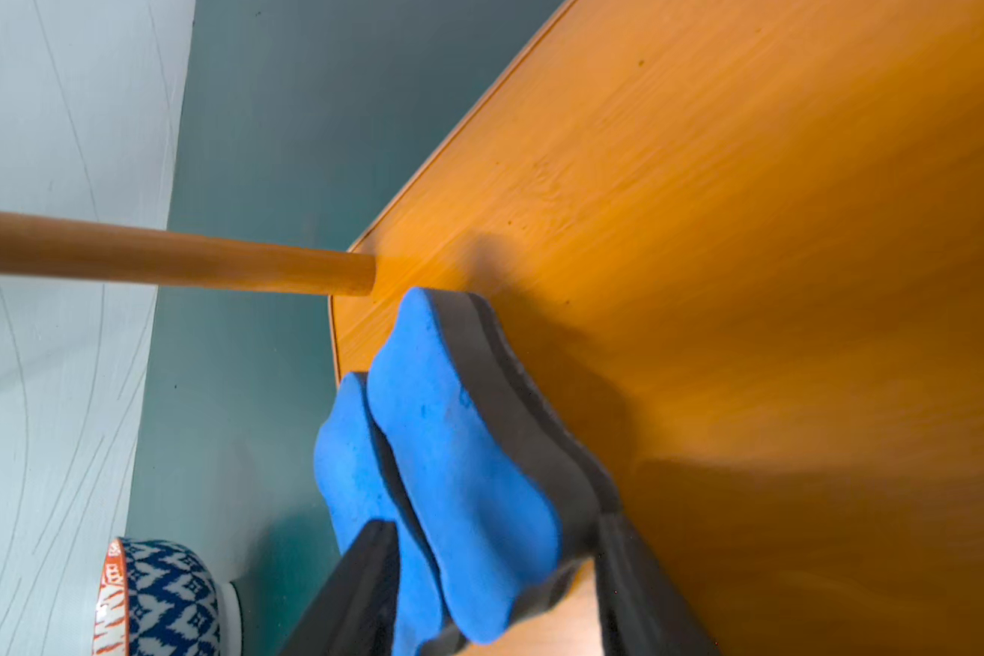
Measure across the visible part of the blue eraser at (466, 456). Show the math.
Actual span ≈ 3.7 cm
Edge pixels: (406, 492), (550, 407)
Apparent span = √((550 − 406)² + (492 − 407)²) = 167 px
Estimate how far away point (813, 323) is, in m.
0.085
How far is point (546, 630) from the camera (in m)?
0.119
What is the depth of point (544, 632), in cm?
11.9
